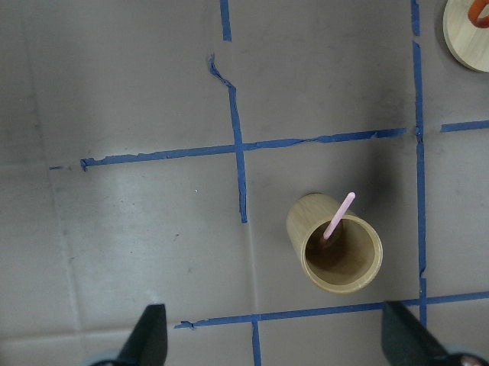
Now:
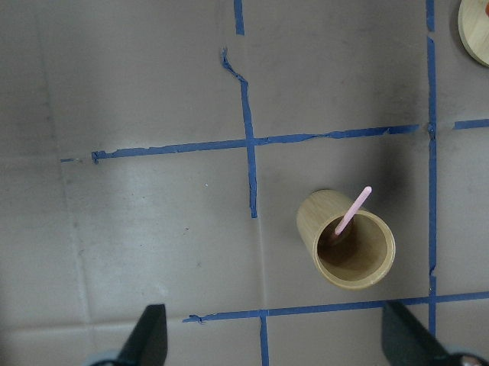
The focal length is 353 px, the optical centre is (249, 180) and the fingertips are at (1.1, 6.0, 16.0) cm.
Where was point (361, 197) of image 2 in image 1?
[345, 202]
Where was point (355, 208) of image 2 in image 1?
[341, 213]
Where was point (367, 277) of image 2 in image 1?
[355, 281]
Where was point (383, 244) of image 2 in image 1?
[370, 248]
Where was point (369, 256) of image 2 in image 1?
[357, 260]
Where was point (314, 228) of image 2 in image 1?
[302, 233]
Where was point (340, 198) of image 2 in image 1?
[328, 202]
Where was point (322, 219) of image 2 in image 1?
[309, 223]
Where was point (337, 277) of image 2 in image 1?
[325, 282]
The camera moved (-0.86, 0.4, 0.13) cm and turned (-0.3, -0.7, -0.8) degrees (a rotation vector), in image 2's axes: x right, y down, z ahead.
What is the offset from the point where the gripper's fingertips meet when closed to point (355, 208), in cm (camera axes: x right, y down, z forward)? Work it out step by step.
Match in image 1: (341, 213)
Lens distortion: small
With the camera's turn undone = (341, 213) rotated by (0.3, 0.7, 0.8) degrees = (345, 213)
Disparity in x = 345 - 355 = -10 px
Pixels from centre = 345 - 249 = 96 px
Depth = (focal length × move right - pixels from centre × move ahead) / disparity = (353 × (-0.86) - 96 × 0.13) / (-10) = (-303.58 - 12.48) / (-10) = -316.06 / (-10) = 31.6 cm
Right of the camera = (x - centre x) × depth / focal length = (355 - 249) × 31.6 / 353 = 9.5 cm
Down from the camera = (y - centre y) × depth / focal length = (208 - 180) × 31.6 / 353 = 2.5 cm
Offset = (right, down, depth) - fingertips = (9.5, 2.5, 31.6) - (1.1, 6.0, 16.0) = (8.4, -3.5, 15.6) cm
Would closing now pinch that exact spot? no
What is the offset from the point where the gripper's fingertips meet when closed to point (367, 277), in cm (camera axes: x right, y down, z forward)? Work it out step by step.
Match in image 1: (355, 281)
Lens distortion: small
With the camera's turn undone = (355, 281) rotated by (0.3, 0.7, 0.8) degrees = (358, 281)
Disparity in x = 358 - 367 = -9 px, too small to triangulate
Estimated depth ≈ 35.9 cm
Right of the camera = (x - centre x) × depth / focal length = (367 - 249) × 35.9 / 353 = 12.0 cm
Down from the camera = (y - centre y) × depth / focal length = (277 - 180) × 35.9 / 353 = 9.9 cm
Offset = (right, down, depth) - fingertips = (12.0, 9.9, 35.9) - (1.1, 6.0, 16.0) = (10.9, 3.9, 19.9) cm
Would closing now pinch that exact spot? no
